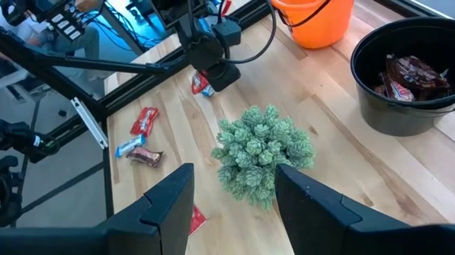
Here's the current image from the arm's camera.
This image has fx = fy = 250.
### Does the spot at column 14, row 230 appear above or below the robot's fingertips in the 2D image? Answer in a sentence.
The spot at column 14, row 230 appears below the robot's fingertips in the 2D image.

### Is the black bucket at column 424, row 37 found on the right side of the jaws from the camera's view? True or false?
True.

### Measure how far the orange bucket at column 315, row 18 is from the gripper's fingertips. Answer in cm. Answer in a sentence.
The Euclidean distance from the gripper fingertips to the orange bucket at column 315, row 18 is 43.6 cm.

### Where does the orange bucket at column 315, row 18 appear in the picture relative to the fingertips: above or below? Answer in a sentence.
The orange bucket at column 315, row 18 appears above the fingertips in the picture.

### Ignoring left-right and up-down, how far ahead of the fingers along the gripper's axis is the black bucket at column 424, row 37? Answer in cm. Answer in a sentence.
Along the gripper's pointing direction, the black bucket at column 424, row 37 lies ahead of the fingertips by 28.4 cm.

